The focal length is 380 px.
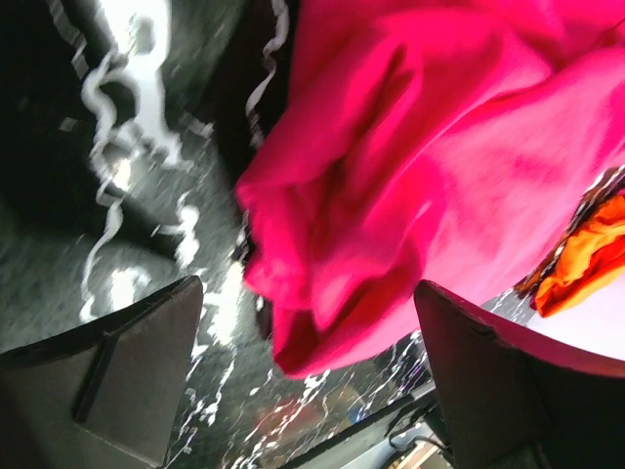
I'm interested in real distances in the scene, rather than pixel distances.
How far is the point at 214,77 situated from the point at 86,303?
9.4cm

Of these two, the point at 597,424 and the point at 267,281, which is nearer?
the point at 597,424

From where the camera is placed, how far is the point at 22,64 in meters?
0.088

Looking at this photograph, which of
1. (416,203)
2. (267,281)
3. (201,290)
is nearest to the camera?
(416,203)

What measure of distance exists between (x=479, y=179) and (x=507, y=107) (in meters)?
0.028

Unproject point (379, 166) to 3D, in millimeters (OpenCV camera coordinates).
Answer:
(20, -22, 116)

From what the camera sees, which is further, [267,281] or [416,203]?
[267,281]

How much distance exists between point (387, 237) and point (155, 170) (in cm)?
7.9

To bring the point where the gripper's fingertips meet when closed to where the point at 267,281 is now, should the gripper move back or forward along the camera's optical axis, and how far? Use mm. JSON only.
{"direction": "forward", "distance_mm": 22}

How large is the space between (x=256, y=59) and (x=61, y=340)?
9.3 centimetres

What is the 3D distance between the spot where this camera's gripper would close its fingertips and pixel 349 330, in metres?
0.036

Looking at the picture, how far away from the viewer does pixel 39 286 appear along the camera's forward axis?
12.5cm

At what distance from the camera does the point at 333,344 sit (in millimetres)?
179

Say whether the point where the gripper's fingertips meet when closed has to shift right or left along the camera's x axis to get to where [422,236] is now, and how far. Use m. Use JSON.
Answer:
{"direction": "right", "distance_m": 0.041}

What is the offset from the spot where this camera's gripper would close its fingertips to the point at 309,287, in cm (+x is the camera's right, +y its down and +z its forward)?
(0.0, 0.2, 1.3)

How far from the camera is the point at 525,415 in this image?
71 mm

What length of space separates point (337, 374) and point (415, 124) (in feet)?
0.876

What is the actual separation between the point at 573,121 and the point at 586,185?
0.214 ft

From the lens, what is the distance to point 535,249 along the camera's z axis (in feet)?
0.773

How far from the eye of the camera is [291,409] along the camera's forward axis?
325mm

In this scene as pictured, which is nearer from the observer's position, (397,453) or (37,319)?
(37,319)

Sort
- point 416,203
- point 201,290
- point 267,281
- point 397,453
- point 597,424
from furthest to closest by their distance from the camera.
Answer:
point 397,453, point 267,281, point 201,290, point 416,203, point 597,424

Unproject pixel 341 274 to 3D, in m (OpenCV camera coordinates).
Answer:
(0.010, 0.014, 0.145)

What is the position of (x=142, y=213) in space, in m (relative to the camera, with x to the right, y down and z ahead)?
(-0.059, -0.008, 0.129)

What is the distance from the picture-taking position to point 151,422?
4.03 inches

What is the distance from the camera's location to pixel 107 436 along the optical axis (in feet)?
0.264

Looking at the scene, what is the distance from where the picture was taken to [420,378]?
0.523 metres
